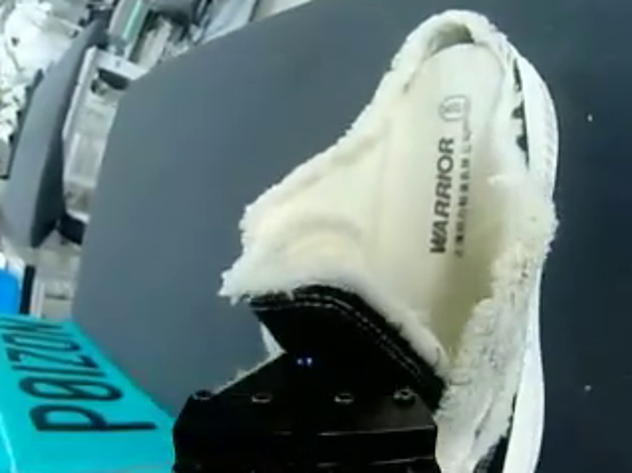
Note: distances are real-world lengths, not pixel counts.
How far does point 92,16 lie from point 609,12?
3623 mm

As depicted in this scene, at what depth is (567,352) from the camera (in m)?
0.155

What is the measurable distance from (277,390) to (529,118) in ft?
0.427

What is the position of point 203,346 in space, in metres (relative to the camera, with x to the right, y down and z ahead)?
(-0.088, 0.089, 0.319)

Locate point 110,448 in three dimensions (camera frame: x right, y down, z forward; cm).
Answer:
(-13.9, 14.9, 23.8)

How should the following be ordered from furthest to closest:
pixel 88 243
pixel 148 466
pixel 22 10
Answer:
pixel 22 10, pixel 88 243, pixel 148 466

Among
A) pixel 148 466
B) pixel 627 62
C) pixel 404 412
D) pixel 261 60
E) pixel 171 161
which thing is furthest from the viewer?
pixel 171 161

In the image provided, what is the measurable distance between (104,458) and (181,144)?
12.03 inches

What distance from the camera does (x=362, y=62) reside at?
0.869 feet

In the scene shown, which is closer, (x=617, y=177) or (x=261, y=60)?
(x=617, y=177)

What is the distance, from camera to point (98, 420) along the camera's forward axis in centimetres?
27.4

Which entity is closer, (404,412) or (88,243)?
(404,412)

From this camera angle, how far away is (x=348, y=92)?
0.268 m

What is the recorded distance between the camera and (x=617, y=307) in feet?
0.472

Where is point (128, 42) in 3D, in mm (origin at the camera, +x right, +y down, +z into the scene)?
(-1384, -1413, 2636)

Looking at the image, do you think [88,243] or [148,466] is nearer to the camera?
[148,466]

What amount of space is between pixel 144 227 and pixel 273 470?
0.401m

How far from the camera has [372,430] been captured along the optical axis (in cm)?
7.8

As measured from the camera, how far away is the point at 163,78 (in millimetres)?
486

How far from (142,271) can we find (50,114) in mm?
1070

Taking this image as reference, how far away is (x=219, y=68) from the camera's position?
1.288 feet

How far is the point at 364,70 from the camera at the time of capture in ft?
0.860

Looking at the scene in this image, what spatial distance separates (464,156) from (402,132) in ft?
0.100
